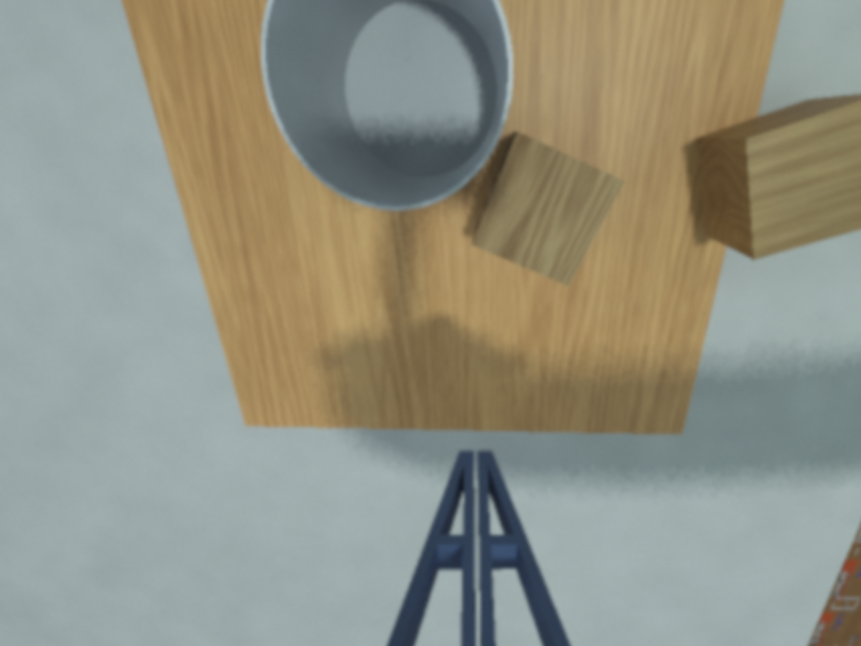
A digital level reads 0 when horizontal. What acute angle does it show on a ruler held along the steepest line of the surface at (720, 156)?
90 deg

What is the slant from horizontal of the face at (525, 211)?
0 deg

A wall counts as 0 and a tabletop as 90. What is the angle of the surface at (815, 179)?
90 deg

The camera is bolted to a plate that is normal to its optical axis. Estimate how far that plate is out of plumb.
67 deg

